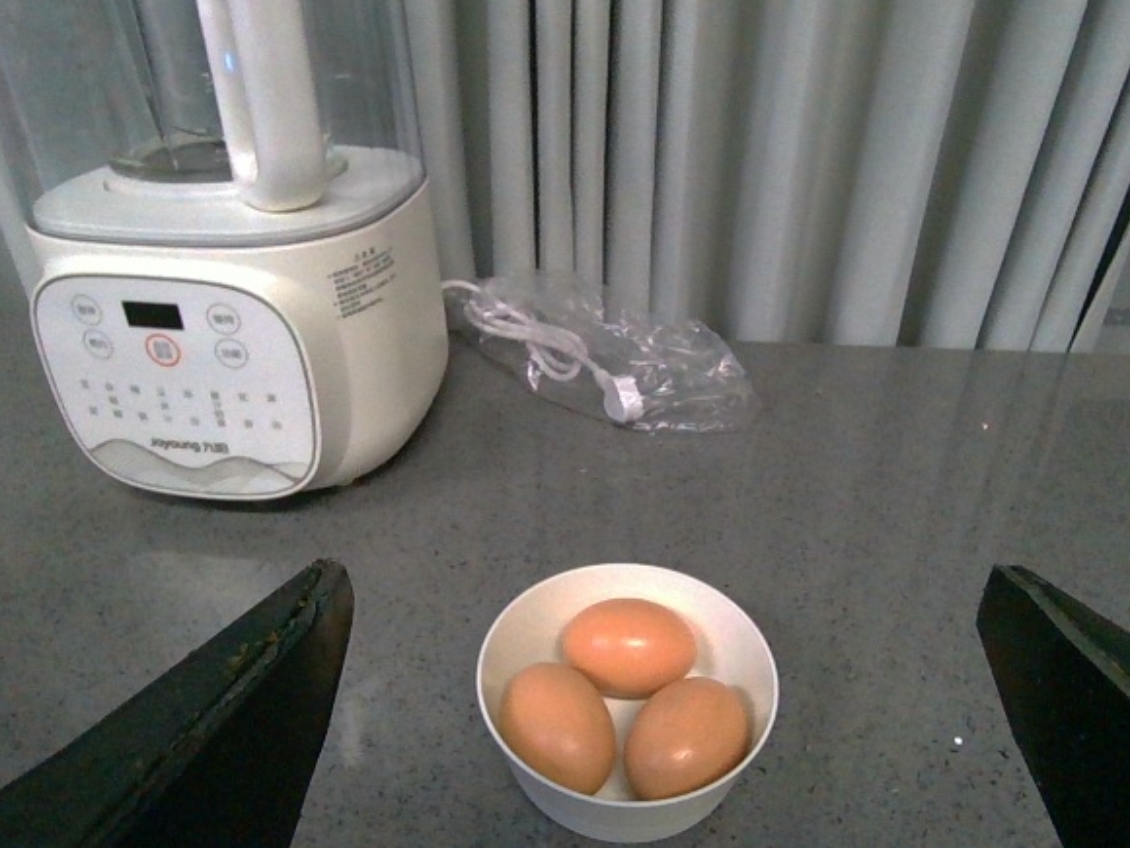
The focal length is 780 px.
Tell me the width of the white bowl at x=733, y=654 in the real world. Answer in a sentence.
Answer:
To grasp the white bowl at x=733, y=654, the gripper must open about 117 mm.
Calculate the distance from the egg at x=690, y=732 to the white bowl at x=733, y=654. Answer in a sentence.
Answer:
distance from the egg at x=690, y=732 to the white bowl at x=733, y=654 is roughly 54 mm
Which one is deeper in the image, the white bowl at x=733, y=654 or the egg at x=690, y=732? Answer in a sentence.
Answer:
Checking the egg at x=690, y=732 against the white bowl at x=733, y=654, the farther from the camera turns out to be the white bowl.
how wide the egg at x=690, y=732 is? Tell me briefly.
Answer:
In reality, the egg at x=690, y=732 is 49 mm wide.
